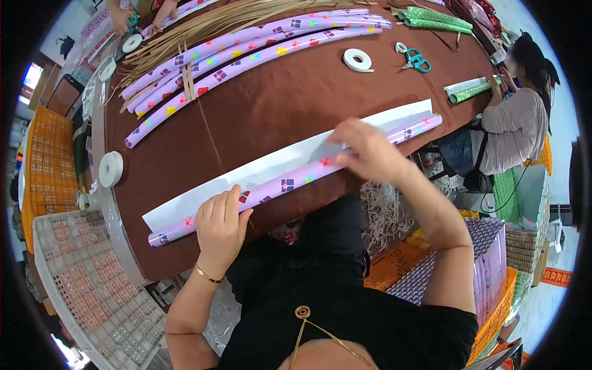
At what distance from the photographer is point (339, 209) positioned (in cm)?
53.5

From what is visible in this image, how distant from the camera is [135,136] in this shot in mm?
283

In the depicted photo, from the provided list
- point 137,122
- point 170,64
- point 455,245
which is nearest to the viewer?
point 455,245

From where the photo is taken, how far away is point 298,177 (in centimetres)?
30.1

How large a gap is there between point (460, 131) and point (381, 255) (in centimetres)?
89.8

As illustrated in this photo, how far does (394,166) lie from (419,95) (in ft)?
0.908

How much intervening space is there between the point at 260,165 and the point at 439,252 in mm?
368

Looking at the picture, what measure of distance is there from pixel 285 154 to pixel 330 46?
28.8cm

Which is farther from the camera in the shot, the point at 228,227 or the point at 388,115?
the point at 388,115

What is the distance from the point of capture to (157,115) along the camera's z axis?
11.35 inches

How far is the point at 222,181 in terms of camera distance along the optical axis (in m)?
0.316

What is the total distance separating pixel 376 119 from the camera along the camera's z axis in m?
0.326

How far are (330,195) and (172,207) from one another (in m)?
0.295

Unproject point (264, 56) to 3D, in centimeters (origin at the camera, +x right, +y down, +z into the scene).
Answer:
(-6.3, -25.7, 31.4)

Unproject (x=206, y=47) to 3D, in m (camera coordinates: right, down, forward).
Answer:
(-0.182, -0.280, 0.277)

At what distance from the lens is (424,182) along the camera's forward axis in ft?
0.829

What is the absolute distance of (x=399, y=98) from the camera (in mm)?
356

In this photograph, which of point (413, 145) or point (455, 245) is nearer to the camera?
point (455, 245)

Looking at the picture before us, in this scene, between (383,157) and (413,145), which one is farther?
(413,145)

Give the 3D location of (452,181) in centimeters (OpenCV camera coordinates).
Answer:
(128.2, -2.4, 115.6)

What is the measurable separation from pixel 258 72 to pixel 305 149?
19.5cm

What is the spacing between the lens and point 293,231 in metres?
0.573

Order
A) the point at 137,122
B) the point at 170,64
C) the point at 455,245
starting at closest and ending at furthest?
the point at 455,245 < the point at 170,64 < the point at 137,122
